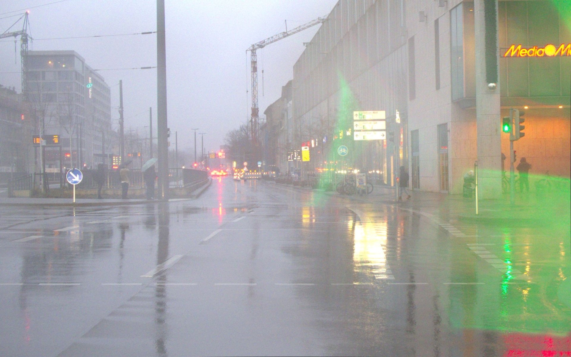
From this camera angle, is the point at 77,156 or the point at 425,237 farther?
the point at 425,237

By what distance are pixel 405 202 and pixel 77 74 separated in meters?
23.4

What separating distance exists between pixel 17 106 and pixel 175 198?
7.97 m

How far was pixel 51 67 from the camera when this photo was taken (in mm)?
38492

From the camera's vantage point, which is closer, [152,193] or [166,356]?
[166,356]

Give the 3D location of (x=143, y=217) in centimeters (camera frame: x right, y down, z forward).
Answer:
(-537, 165, 3919)

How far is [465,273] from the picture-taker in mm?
50453

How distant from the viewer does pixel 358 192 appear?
5631 cm

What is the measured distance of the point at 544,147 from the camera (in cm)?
5059

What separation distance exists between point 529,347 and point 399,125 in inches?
1891

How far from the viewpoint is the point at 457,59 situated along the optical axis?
5068 cm

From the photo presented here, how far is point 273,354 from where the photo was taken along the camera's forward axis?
8.20 metres

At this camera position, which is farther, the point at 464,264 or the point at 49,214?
the point at 464,264

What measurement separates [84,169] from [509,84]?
61.6 ft

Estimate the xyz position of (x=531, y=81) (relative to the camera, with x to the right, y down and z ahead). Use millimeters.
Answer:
(11684, -4373, 47926)

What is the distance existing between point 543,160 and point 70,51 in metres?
24.5

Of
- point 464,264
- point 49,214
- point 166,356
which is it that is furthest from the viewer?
point 464,264

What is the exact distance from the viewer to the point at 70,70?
127 feet

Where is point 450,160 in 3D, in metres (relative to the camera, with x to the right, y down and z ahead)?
(8.79, -0.75, 53.75)

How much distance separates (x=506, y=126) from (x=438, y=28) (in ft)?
39.8

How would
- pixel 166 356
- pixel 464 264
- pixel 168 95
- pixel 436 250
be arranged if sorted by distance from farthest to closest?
pixel 436 250 > pixel 464 264 > pixel 168 95 > pixel 166 356

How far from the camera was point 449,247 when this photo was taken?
182 ft

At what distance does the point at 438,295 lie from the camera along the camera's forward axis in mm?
55588
